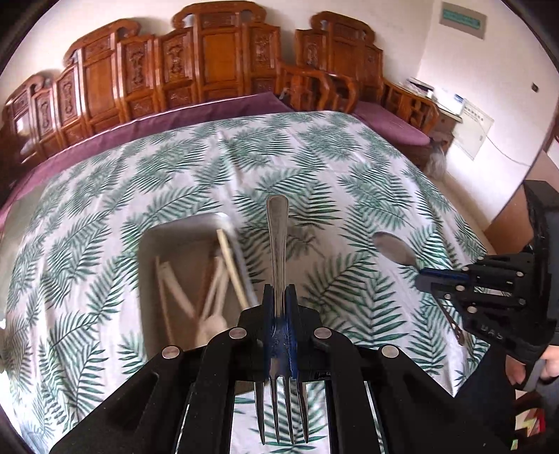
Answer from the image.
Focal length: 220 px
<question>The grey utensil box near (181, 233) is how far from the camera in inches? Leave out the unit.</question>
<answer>10.6</answer>
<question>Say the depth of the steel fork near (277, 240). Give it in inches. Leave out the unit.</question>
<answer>5.8</answer>
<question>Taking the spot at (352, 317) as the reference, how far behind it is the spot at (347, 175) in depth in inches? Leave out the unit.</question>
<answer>7.6</answer>
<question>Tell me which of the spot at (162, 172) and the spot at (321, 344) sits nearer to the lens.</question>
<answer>spot at (321, 344)</answer>
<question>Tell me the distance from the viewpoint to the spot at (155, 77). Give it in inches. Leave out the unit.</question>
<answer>32.4</answer>
